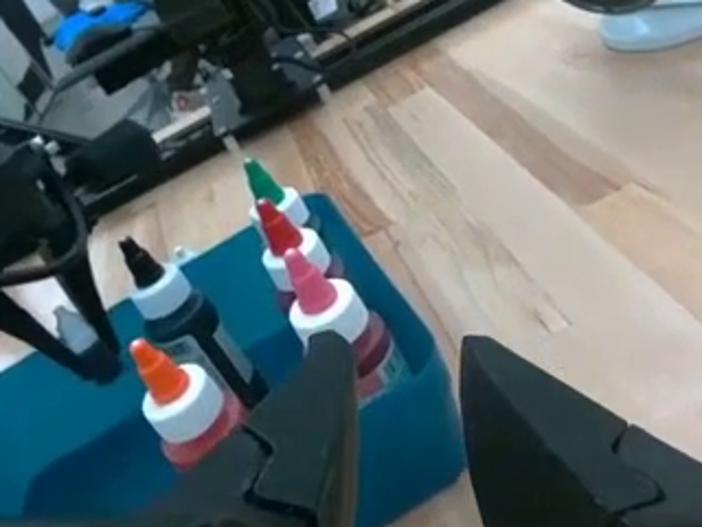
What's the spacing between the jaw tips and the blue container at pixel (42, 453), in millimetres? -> 387 millimetres
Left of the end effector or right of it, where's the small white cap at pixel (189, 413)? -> left
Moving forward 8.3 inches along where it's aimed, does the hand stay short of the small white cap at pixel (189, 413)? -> no
